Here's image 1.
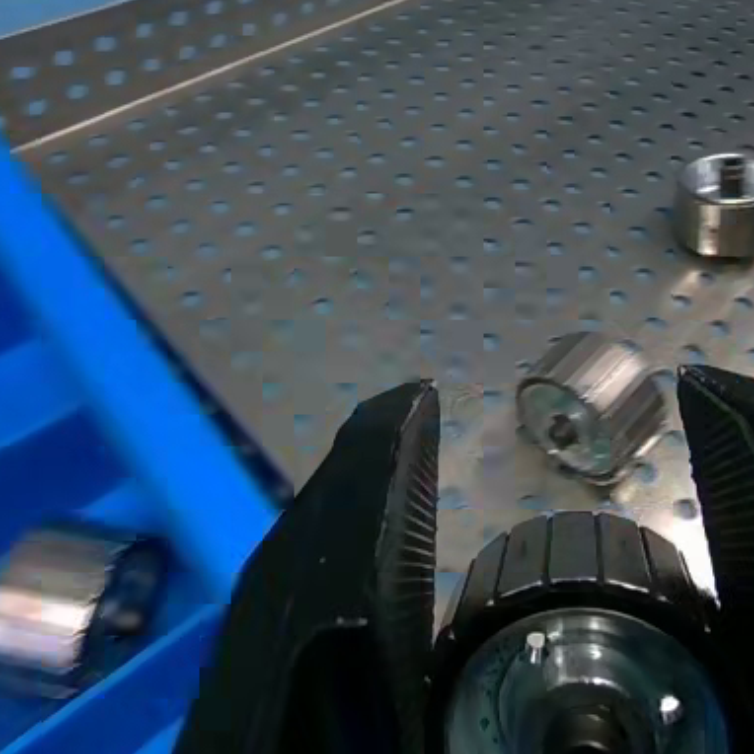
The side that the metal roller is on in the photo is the right.
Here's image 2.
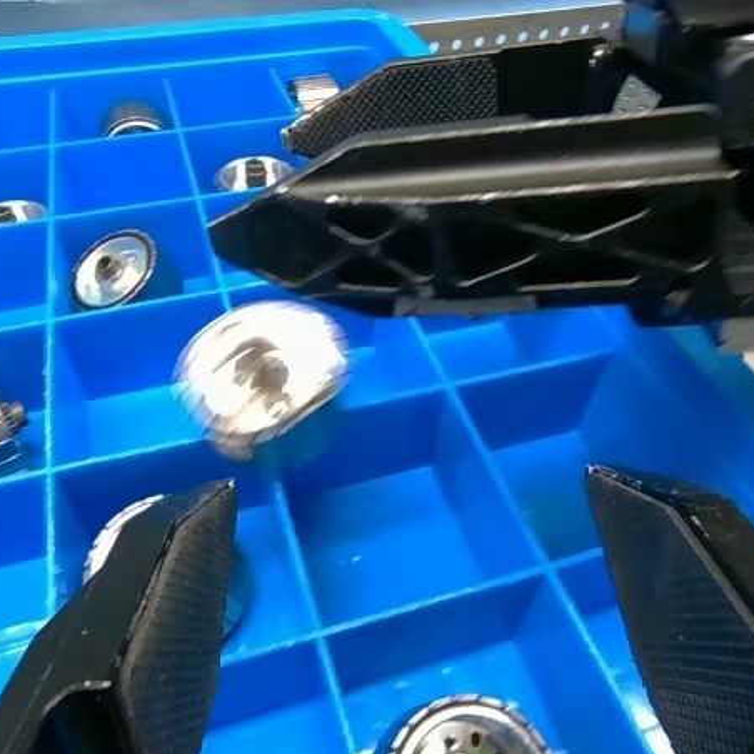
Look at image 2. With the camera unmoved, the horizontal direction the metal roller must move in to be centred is right.
